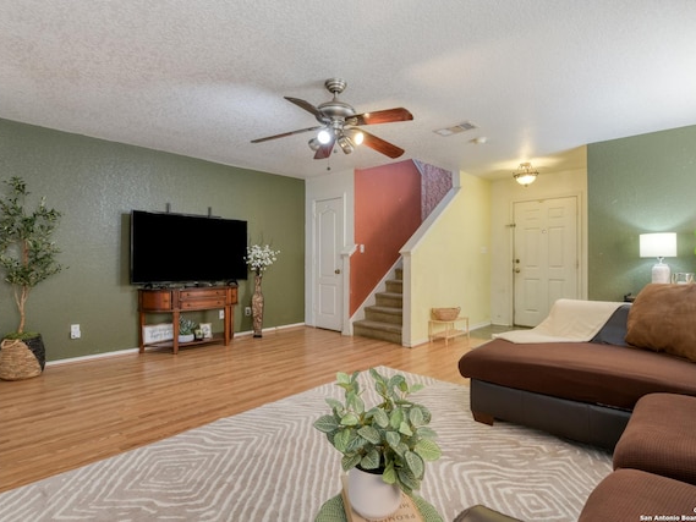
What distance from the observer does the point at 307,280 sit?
20.6 ft

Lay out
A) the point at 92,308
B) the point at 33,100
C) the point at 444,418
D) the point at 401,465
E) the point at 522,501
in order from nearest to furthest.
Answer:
the point at 401,465 → the point at 522,501 → the point at 444,418 → the point at 33,100 → the point at 92,308

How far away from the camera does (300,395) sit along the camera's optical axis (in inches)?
122

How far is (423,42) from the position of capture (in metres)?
2.31

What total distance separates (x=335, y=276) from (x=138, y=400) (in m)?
3.39

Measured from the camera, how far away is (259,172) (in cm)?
573

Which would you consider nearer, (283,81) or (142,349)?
(283,81)

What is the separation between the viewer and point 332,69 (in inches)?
103

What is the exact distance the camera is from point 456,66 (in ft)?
8.58

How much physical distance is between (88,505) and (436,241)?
459 centimetres

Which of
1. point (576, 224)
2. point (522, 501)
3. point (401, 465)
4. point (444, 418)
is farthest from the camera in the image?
point (576, 224)

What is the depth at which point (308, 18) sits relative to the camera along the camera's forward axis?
6.89 feet

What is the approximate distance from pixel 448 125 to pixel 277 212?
3133mm

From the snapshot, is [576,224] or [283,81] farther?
[576,224]

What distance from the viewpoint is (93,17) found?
2105 millimetres

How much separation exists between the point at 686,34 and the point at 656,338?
1.89 metres

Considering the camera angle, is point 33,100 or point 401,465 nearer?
point 401,465

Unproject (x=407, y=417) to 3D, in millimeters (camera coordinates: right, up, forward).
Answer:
(169, -440, 1035)

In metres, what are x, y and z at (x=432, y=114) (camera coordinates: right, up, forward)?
(0.80, 1.38, 3.47)

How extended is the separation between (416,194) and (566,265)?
2784 millimetres

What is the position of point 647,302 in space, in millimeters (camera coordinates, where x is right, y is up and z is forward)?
(2136, -297, 2596)

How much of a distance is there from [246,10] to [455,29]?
1207 mm

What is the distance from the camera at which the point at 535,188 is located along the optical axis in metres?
6.03
